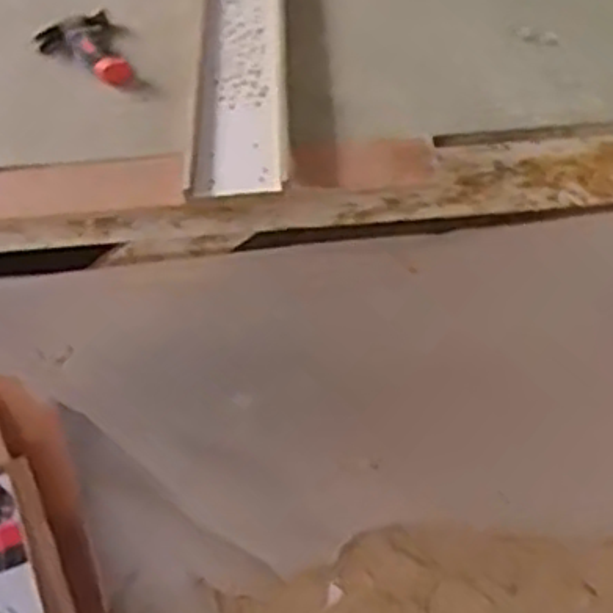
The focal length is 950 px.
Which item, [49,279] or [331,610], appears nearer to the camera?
[49,279]

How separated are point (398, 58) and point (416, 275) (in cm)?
29.2

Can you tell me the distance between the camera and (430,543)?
1.510 m

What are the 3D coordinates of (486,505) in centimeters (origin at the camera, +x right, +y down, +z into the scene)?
(28.6, 31.5, 149.7)

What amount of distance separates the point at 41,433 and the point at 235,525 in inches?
12.74

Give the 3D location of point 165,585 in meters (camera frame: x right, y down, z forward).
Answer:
(-0.212, 0.422, 1.488)

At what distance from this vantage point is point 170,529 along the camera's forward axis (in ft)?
4.813

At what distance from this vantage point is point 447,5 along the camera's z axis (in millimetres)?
1230

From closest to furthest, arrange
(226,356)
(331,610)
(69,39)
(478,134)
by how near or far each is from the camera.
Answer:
(478,134) → (69,39) → (226,356) → (331,610)

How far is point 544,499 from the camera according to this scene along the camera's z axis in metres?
1.493

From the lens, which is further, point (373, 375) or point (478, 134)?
point (373, 375)

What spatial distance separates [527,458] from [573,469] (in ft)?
0.256

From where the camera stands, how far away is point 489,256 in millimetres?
1275

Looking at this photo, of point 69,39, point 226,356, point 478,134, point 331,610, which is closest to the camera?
point 478,134

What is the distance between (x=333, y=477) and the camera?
1455 mm

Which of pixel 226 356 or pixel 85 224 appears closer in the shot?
pixel 85 224

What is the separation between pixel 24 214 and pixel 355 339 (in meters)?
0.468

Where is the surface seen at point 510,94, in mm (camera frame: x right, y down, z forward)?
(252, -262, 1141)

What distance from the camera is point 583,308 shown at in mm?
1363

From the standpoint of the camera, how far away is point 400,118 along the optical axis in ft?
3.566

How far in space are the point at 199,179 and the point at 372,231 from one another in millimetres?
271

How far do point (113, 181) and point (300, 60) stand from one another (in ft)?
0.886

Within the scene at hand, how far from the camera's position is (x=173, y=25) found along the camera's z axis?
3.817 feet
